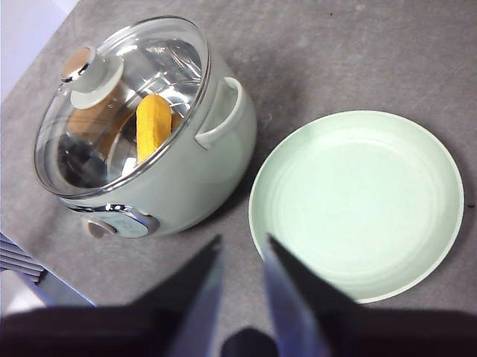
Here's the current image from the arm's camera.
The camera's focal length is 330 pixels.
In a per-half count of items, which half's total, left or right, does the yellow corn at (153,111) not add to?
Right

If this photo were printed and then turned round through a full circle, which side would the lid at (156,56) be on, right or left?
Left

